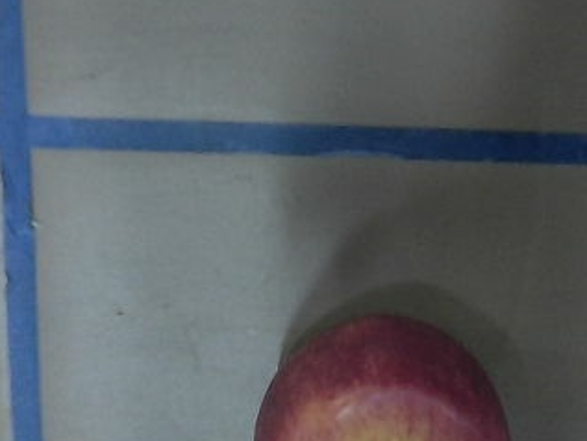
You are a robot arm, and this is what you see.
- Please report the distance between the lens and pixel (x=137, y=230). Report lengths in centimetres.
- I'd say 27.1 centimetres.
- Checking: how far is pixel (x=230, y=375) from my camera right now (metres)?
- Approximately 0.280 metres.
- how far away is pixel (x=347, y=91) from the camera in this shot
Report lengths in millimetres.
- 257 millimetres from the camera.
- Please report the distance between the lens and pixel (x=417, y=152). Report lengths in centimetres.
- The depth is 25.9 centimetres.
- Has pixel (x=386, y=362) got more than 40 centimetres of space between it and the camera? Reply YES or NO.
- NO
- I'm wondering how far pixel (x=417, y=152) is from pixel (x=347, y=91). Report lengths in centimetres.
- Around 2.8 centimetres, point to point.
